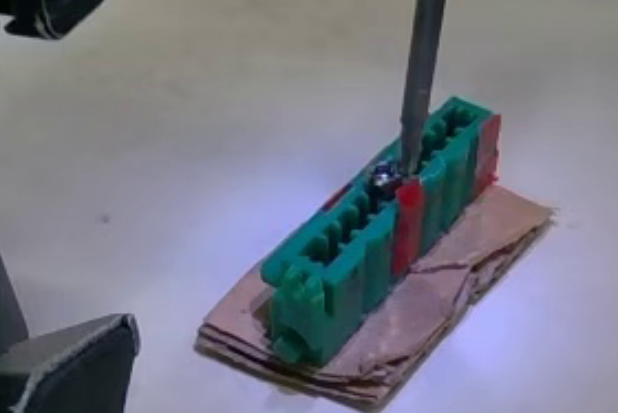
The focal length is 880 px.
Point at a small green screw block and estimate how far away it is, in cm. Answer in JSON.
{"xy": [332, 270], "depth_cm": 10.8}
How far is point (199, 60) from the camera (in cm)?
16.7
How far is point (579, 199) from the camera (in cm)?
13.8
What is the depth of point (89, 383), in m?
0.079
